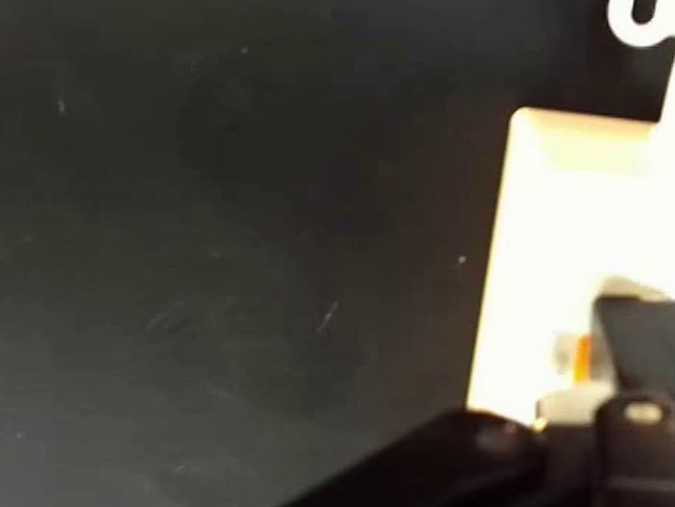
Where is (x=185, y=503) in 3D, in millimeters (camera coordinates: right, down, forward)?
(-33, 54, 237)

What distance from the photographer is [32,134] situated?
206 mm

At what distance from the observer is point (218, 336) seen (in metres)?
0.22

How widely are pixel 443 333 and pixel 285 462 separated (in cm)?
4.6

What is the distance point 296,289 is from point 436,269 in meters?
0.03

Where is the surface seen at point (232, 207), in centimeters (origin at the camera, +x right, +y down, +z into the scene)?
(-2.0, -0.9, 20.9)

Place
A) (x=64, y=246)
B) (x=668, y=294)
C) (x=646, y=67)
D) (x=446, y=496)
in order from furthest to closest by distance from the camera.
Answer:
1. (x=64, y=246)
2. (x=646, y=67)
3. (x=668, y=294)
4. (x=446, y=496)

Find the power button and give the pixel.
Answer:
(584, 358)

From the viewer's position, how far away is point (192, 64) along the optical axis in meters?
0.20

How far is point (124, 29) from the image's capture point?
19.7cm

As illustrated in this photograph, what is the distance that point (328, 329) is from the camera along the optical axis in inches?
8.57

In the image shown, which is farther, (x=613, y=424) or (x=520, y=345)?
(x=520, y=345)

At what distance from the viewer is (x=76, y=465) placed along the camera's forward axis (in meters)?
0.23

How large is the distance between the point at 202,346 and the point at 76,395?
29mm

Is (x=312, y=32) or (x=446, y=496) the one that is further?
(x=312, y=32)

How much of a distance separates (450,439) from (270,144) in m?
0.10

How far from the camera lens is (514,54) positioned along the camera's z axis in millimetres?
193

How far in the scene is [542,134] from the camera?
0.18 m
